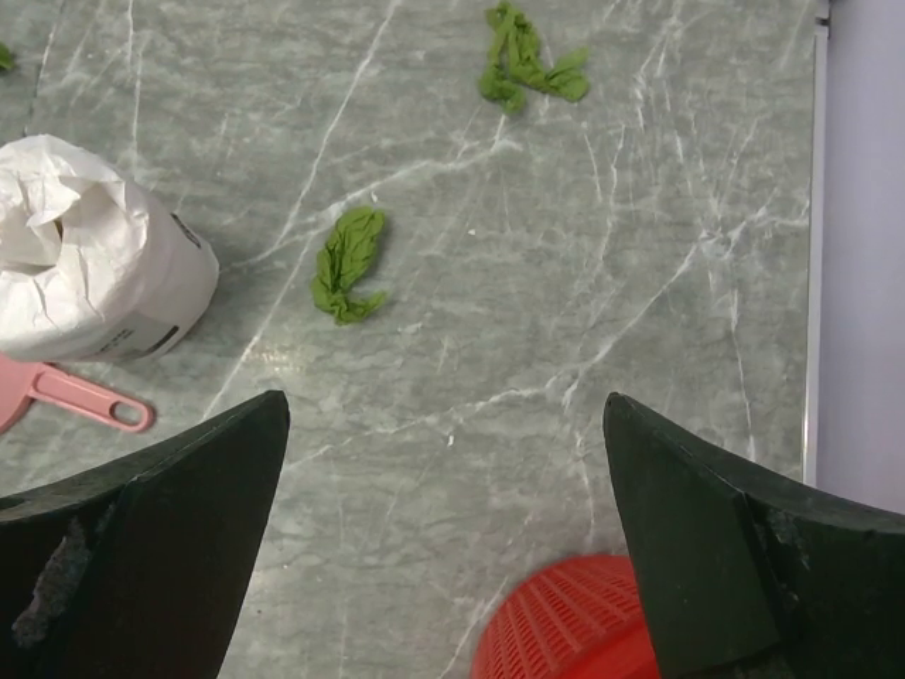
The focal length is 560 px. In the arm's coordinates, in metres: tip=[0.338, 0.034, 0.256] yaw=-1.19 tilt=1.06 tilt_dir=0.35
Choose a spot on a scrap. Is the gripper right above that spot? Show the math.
Scrap: at (348, 263)
Where the gripper would land: (438, 426)
Gap right in the image ≈ -0.065 m
Gap up in the image ≈ 0.112 m
Image right, in the arm's axes = (cos(yaw), sin(yaw)) = (cos(-1.19), sin(-1.19)) = (0.372, -0.928)
Image up, in the arm's axes = (-sin(yaw), cos(yaw)) = (0.928, 0.372)
Move = gap right * image right + gap up * image up = -0.065 * (0.372, -0.928) + 0.112 * (0.928, 0.372) = (0.080, 0.102) m
Target = tip + move = (0.338, 0.034) + (0.080, 0.102) = (0.418, 0.136) m
Length of the move = sqrt(0.080^2 + 0.102^2) = 0.130 m
Lined up (within 0.02 m)? 0.130 >= 0.02, so no
